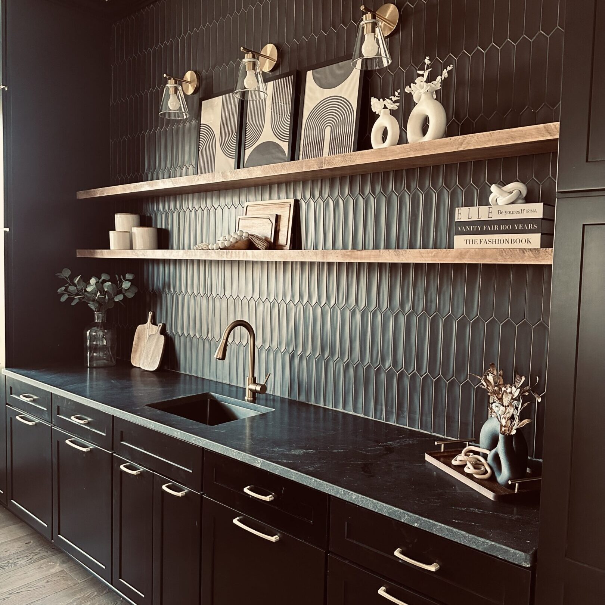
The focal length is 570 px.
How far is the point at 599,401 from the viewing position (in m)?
1.17

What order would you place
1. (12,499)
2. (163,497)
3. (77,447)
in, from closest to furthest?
(163,497), (77,447), (12,499)

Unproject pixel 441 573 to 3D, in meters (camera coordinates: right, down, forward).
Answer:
(0.33, 0.65, 1.37)

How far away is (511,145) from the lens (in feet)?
5.40

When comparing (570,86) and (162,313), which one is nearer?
(570,86)

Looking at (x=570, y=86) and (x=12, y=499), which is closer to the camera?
(x=570, y=86)

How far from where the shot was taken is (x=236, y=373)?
9.23 feet

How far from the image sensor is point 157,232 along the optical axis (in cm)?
320

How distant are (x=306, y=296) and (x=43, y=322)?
1742mm

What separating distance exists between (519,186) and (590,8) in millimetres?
611

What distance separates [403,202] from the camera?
7.02 ft

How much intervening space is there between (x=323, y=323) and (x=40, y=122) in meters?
2.11

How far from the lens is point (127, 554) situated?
2.33 metres

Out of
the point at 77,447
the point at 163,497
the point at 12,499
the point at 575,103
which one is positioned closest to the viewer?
the point at 575,103

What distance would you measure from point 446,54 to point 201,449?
163cm

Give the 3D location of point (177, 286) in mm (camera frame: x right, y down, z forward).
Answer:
(-690, -87, 3148)

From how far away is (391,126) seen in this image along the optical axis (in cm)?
201

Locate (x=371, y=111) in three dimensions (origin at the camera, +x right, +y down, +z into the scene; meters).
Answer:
(0.27, -0.75, 2.24)

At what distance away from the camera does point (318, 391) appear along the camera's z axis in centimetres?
246

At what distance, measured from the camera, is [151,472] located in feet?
7.19

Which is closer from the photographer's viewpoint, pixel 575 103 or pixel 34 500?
pixel 575 103

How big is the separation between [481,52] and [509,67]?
12 centimetres

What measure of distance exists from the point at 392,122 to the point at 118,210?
2092 mm
